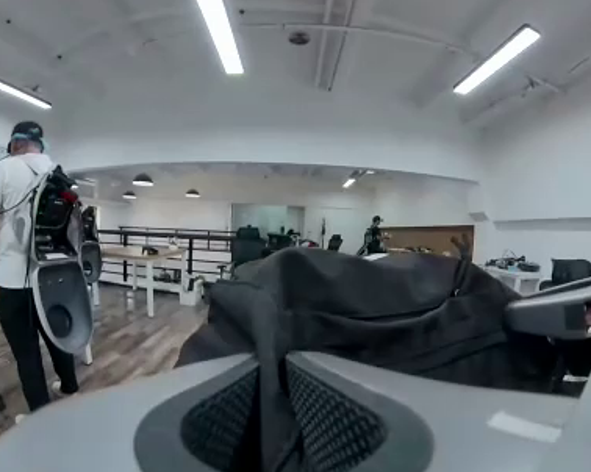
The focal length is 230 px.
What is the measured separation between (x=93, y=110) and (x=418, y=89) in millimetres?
5718

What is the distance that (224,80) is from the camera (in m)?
3.31

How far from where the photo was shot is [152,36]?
7.440 feet

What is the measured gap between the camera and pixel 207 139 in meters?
3.36

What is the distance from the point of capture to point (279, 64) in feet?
9.98

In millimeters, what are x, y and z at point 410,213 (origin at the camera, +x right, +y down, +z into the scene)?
(2787, -550, 5430)

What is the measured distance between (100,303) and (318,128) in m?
4.07

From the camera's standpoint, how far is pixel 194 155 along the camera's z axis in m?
3.35

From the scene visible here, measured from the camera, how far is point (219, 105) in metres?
3.34

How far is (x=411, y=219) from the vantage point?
5.44 metres

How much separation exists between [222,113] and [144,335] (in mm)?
3281

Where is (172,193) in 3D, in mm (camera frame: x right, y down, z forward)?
(-2894, -1033, 5089)

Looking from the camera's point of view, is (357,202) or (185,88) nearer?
(185,88)

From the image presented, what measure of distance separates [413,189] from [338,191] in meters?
1.90

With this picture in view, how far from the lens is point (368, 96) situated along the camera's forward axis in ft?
11.28

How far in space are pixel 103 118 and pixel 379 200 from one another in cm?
599.8

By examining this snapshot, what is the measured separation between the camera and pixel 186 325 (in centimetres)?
239.5

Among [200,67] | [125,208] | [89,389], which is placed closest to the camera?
[89,389]

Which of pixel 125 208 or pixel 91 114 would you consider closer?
pixel 91 114

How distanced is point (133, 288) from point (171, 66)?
364.5 cm

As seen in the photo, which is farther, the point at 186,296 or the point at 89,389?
the point at 186,296

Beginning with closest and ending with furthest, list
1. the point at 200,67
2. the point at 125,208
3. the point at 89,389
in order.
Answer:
the point at 89,389 → the point at 200,67 → the point at 125,208

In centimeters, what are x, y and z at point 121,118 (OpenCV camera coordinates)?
(-301.6, -210.0, 324.1)
